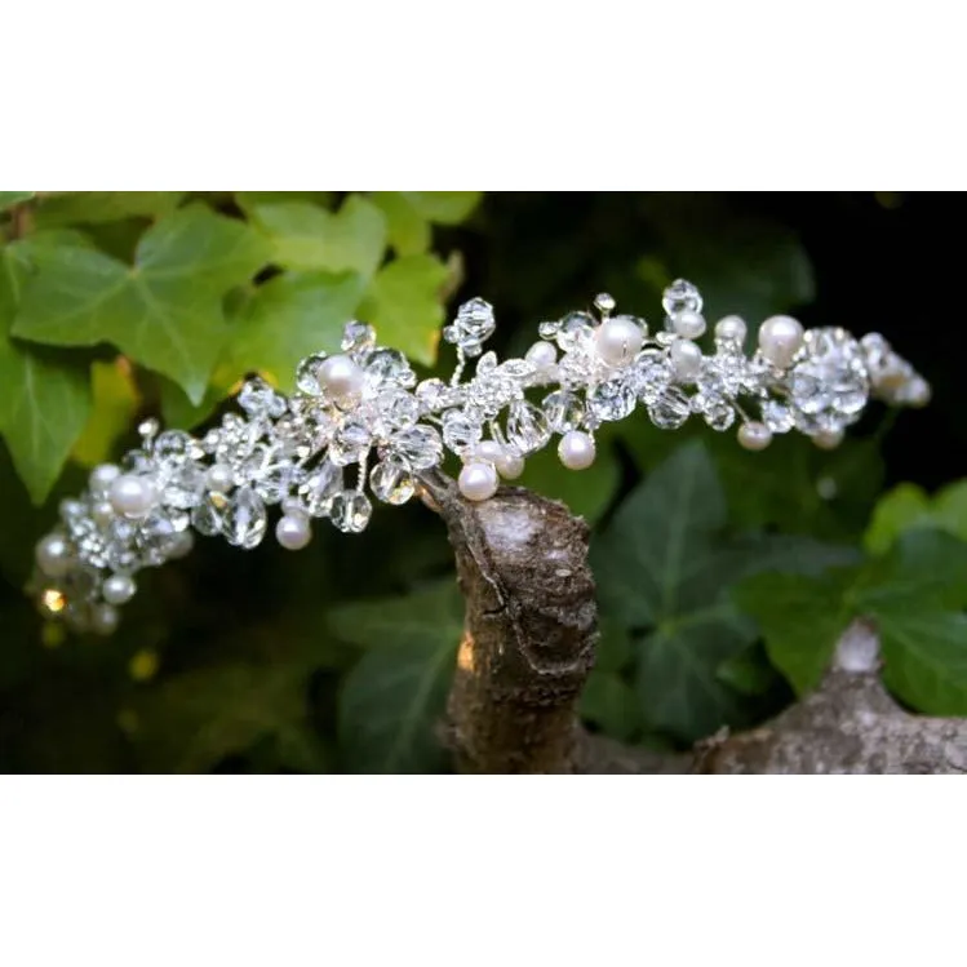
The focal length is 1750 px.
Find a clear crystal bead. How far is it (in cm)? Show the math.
Position in the image: (244, 519)
Edge pixels: (244, 548), (245, 487)
Span in pixels = √((245 − 244)² + (548 − 487)²) = 61 px
True span ≈ 1.1 cm
Depth = focal length × true span ÷ span in pixels = 1750 × 1.1 ÷ 61 = 31.6 cm
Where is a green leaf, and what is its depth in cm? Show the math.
Position in the image: (147, 296)
Edge pixels: (16, 324), (261, 265)
Span in pixels = √((261 − 16)² + (324 − 265)²) = 252 px
True span ≈ 4.5 cm
Depth = focal length × true span ÷ span in pixels = 1750 × 4.5 ÷ 252 = 31.2 cm
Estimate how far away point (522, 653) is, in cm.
27.9
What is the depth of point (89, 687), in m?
0.385
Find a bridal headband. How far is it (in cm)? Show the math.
Position in the image: (457, 416)
Edge pixels: (38, 545), (883, 338)
Span in pixels = √((883 − 38)² + (545 − 338)²) = 870 px
True span ≈ 15.1 cm
Depth = focal length × true span ÷ span in pixels = 1750 × 15.1 ÷ 870 = 30.4 cm
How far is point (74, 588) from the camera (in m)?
0.341
